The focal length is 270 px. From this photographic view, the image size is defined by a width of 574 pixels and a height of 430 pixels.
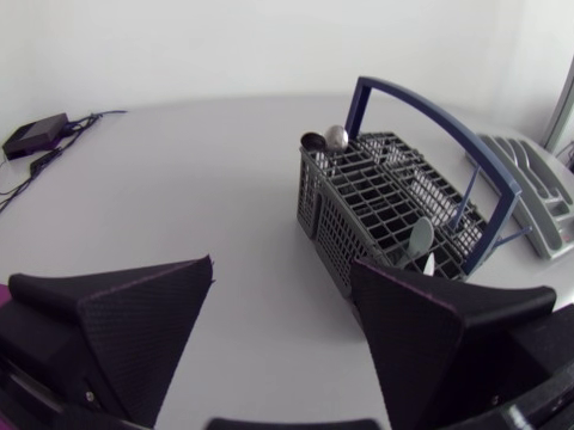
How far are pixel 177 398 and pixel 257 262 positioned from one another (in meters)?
0.198

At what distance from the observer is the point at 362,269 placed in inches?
3.81

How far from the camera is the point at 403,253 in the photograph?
0.219 m

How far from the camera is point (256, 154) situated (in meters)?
0.503

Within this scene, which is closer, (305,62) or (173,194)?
(173,194)

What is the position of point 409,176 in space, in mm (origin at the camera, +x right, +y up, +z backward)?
(138, 42, -281)

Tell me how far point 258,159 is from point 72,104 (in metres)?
0.651

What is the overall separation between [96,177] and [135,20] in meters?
0.407

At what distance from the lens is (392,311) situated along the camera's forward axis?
0.233 feet

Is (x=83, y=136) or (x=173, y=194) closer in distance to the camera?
(x=173, y=194)

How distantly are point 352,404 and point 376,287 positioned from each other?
22.6cm

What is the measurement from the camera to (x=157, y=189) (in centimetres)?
42.9

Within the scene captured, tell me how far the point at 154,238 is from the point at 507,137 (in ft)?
2.782

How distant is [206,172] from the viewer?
463 millimetres

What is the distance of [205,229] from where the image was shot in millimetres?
376

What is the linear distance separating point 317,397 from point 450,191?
0.890 ft

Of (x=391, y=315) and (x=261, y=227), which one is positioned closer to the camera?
(x=391, y=315)

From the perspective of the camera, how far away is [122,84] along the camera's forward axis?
1.929 feet

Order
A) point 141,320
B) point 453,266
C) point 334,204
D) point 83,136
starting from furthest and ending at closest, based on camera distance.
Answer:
point 83,136 → point 334,204 → point 453,266 → point 141,320

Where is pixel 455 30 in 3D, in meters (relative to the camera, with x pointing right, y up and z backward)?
(0.518, 0.556, -0.566)

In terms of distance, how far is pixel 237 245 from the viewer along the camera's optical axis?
0.360m

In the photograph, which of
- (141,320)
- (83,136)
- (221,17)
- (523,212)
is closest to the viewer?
(141,320)

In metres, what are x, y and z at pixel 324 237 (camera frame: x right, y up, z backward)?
(0.045, -0.027, -0.320)
